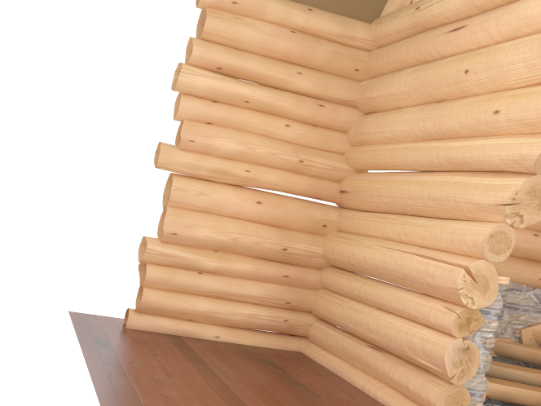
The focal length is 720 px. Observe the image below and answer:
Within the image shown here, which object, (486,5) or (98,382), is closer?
(98,382)

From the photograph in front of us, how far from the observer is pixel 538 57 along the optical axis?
6.19m

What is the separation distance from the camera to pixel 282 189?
9.36 m

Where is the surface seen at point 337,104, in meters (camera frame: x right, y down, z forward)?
(0.87, -1.27, 9.42)

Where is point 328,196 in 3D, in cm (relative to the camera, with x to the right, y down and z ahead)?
(77, -8, 954)

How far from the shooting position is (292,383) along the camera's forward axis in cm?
746

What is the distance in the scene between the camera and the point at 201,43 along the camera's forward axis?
28.8ft

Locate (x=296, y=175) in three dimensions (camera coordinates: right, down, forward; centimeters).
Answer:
(34, -35, 938)

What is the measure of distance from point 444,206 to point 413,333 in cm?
129

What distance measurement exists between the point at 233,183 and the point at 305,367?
246cm

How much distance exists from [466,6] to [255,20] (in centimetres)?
267

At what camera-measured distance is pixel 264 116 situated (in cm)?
915

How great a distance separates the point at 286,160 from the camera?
9209mm

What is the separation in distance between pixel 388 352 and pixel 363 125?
2.90 metres

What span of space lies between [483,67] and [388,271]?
2295 millimetres

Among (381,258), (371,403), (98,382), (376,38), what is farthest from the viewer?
(376,38)

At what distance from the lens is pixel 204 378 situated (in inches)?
272

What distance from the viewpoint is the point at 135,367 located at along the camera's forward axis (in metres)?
6.83

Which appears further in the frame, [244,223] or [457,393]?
[244,223]

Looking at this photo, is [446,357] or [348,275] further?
[348,275]

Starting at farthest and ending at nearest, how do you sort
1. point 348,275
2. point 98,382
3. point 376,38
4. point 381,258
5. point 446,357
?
point 376,38
point 348,275
point 381,258
point 446,357
point 98,382

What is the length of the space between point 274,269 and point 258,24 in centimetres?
308

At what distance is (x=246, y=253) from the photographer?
9.17 meters
